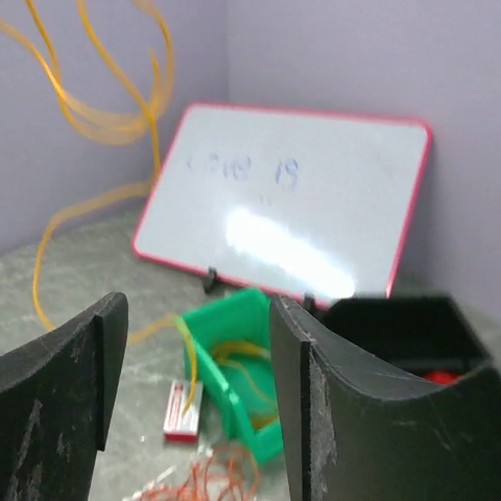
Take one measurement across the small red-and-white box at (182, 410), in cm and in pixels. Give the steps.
Actual size ≈ 6.9 cm
Opposite edges: (179, 440), (186, 381)
Apparent size = √((186 − 179)² + (440 − 381)²) = 59 px
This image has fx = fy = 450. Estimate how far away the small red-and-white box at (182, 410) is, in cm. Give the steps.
Distance from the camera = focal length × actual size ÷ apparent size = 450 × 6.9 ÷ 59 = 52.6 cm
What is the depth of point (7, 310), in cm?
67.0
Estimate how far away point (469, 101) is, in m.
0.589
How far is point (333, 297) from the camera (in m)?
0.617
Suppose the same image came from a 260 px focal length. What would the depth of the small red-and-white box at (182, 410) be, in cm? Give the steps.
Distance from the camera = focal length × actual size ÷ apparent size = 260 × 6.9 ÷ 59 = 30.4 cm
